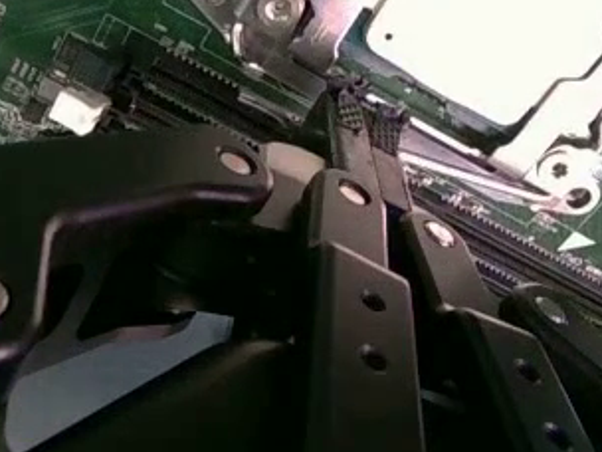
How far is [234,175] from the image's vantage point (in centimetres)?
11.0

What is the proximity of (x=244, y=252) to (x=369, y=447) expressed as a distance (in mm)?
44

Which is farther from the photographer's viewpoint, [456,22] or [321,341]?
[456,22]

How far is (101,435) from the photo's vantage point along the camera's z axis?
0.234 feet

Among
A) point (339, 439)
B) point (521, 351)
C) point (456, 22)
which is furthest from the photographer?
point (456, 22)

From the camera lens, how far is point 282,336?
4.01 inches

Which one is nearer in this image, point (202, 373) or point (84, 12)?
point (202, 373)

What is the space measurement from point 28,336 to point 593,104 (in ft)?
0.419

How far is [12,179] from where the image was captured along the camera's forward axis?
0.087m

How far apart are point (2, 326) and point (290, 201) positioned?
0.057 metres

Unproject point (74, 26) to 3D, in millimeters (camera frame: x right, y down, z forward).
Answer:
(-46, -40, 155)

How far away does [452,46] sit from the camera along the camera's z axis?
0.151 m

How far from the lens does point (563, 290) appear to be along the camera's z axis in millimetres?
192

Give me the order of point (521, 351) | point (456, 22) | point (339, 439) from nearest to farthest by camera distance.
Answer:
point (339, 439) → point (521, 351) → point (456, 22)

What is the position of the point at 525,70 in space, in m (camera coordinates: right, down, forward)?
(0.045, -0.031, 0.155)

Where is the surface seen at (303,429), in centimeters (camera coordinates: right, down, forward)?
(0.0, 1.8, 7.2)

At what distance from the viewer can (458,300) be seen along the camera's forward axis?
0.112 metres

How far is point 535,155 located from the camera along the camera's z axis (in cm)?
16.6

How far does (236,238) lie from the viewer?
0.110 m

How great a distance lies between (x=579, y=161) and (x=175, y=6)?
0.091 m

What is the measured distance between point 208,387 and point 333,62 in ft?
0.286

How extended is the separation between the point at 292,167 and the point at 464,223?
0.063 m

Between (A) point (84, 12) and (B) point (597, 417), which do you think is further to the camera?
(A) point (84, 12)
